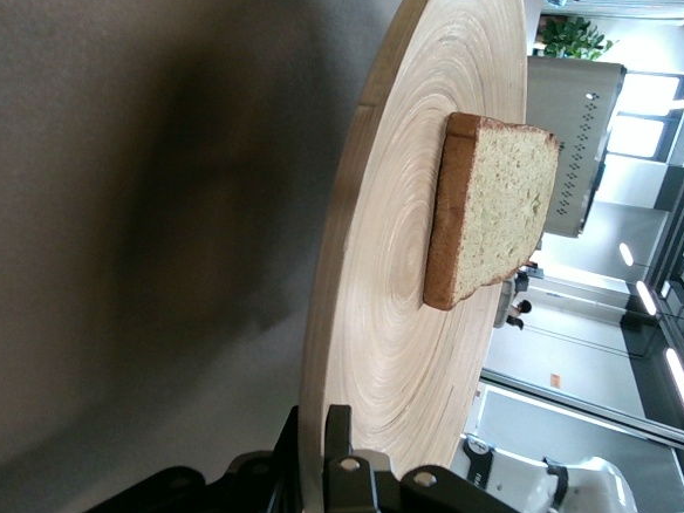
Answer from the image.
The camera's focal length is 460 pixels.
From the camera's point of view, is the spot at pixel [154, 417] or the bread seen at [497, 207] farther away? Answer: bread seen at [497, 207]
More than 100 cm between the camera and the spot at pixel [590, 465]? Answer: no
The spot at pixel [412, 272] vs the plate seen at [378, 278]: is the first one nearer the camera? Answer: no
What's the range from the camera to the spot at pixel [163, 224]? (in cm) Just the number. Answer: 14.2
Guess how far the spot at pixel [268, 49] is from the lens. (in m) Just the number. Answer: 0.171
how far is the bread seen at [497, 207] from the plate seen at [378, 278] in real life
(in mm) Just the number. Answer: 107
